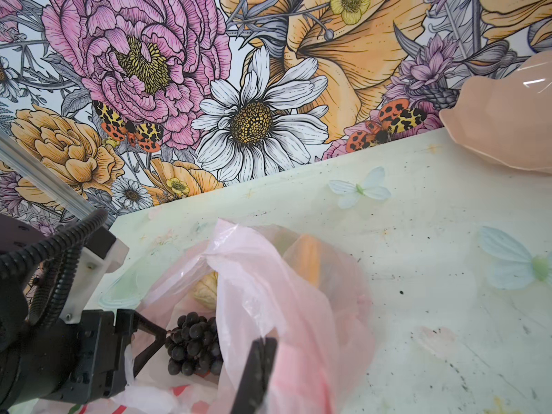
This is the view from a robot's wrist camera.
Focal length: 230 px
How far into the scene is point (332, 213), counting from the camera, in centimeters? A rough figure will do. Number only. 43
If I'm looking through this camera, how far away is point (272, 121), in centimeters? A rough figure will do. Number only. 51
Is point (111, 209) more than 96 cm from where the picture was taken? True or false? False
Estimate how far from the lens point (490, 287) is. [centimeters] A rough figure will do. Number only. 28
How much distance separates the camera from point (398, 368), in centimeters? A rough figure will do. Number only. 25
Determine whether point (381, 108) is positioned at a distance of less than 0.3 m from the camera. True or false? False
